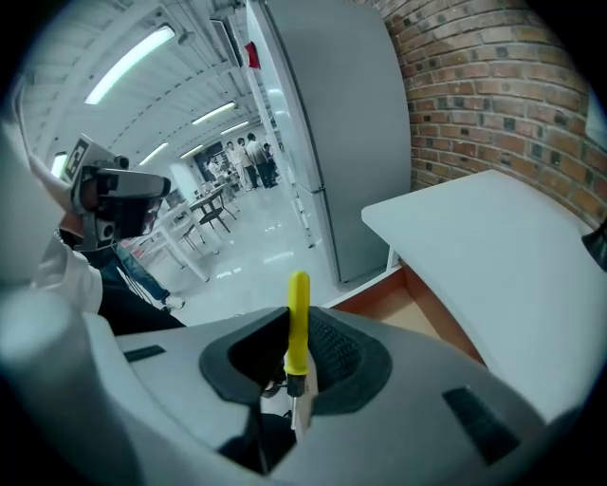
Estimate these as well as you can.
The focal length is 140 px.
For this image, determine the depth of point <362, 205>. Answer: 0.65 m
Tell me how far into the scene point <407, 234> sits, measured from the camera. Answer: 0.17 m
Check which of point <184, 163> and point <229, 215> is farther from the camera. Answer: point <184, 163>
depth of point <209, 309> Answer: 1.09 m
